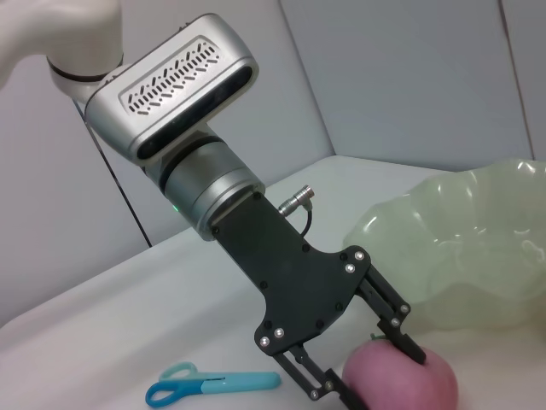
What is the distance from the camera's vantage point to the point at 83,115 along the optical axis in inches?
30.24

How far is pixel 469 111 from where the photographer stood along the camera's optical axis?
600mm

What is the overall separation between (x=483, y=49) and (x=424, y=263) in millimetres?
239

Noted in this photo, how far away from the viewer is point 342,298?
0.978 feet

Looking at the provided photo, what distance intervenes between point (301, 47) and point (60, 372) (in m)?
0.590

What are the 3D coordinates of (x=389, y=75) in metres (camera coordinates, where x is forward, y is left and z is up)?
(0.690, -0.147, 0.174)

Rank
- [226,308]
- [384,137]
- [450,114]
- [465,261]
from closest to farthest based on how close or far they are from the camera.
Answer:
[465,261] < [226,308] < [450,114] < [384,137]

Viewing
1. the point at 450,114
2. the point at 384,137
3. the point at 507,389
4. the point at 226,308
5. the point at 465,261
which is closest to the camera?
the point at 507,389

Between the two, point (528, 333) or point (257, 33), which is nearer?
point (528, 333)

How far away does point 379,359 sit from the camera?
0.296 meters

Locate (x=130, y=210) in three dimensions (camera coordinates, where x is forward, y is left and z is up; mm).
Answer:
(821, 236, -6)

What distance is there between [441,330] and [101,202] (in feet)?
1.895

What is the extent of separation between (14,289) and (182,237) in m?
0.252

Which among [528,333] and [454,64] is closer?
[528,333]

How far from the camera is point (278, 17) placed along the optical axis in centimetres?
84.9

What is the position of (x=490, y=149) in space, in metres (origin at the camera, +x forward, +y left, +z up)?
(0.602, -0.244, 0.066)

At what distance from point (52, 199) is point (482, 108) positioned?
1.974 feet

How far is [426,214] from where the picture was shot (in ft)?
1.634

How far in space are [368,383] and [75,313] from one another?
0.501 m

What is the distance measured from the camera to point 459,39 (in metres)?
0.562

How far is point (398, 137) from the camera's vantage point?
0.738 meters

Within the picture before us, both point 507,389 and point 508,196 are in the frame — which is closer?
point 507,389

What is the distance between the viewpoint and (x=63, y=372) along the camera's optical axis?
1.787 feet
